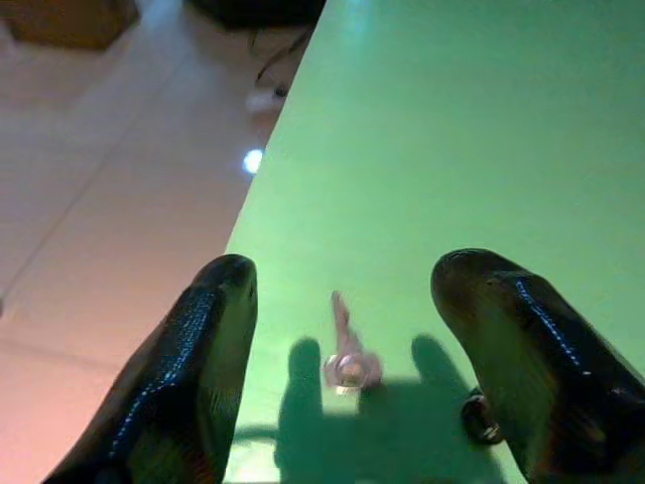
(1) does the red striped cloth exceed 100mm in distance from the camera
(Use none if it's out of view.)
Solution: none
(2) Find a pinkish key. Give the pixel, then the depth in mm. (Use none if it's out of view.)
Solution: <345, 359>, 189mm
